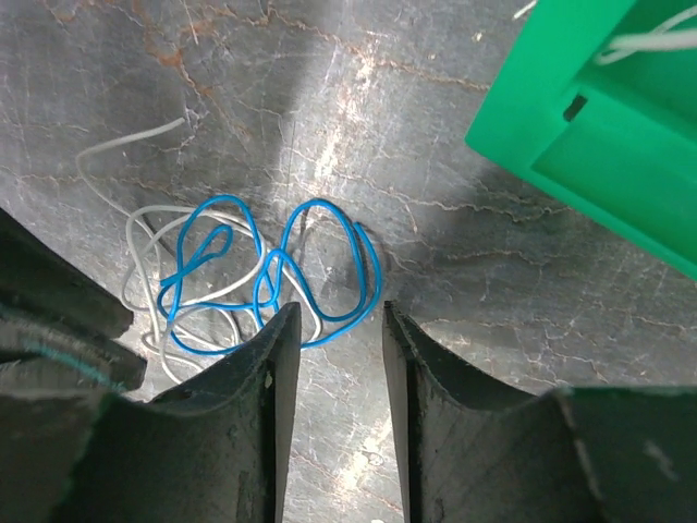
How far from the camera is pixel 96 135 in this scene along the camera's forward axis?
0.172 metres

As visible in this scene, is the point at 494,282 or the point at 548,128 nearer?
the point at 548,128

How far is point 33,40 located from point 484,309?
199 mm

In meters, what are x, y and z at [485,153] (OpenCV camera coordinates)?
(0.031, -0.024, 0.094)

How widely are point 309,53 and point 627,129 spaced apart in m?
0.093

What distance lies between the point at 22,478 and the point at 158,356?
195 millimetres

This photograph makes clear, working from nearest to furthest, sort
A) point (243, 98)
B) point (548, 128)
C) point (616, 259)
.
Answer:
1. point (548, 128)
2. point (616, 259)
3. point (243, 98)

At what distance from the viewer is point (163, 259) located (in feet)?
0.605

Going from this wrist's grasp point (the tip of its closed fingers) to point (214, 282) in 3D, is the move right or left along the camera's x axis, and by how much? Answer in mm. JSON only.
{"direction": "left", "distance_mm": 53}

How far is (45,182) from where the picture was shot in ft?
0.634

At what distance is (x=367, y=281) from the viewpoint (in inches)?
6.00

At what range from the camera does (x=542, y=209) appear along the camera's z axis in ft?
0.404

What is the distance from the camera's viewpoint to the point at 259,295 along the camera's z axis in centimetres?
17.2

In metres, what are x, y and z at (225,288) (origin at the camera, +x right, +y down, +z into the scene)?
(-0.050, 0.011, 0.177)

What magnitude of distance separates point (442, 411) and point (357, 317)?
0.095 m

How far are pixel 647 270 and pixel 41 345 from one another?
0.172 meters

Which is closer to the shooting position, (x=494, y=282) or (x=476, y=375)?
(x=476, y=375)

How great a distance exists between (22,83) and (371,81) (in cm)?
15.3

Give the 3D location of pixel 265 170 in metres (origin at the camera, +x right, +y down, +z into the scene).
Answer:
(-0.029, -0.032, 0.151)

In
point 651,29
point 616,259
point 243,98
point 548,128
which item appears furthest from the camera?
point 243,98

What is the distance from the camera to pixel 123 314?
0.529ft

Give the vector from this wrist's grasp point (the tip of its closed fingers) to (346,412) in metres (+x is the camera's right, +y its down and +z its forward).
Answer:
(0.002, 0.045, 0.030)

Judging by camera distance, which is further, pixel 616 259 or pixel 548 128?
pixel 616 259

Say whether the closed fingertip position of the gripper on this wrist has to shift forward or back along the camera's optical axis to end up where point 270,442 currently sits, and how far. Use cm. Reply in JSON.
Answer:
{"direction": "back", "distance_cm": 5.9}

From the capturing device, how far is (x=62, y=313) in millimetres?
125

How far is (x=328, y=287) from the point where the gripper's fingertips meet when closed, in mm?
14

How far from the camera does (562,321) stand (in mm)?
133
